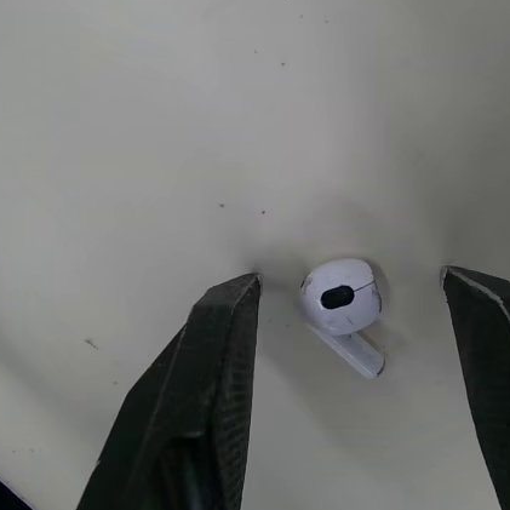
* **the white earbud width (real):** 16 millimetres
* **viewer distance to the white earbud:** 98 millimetres
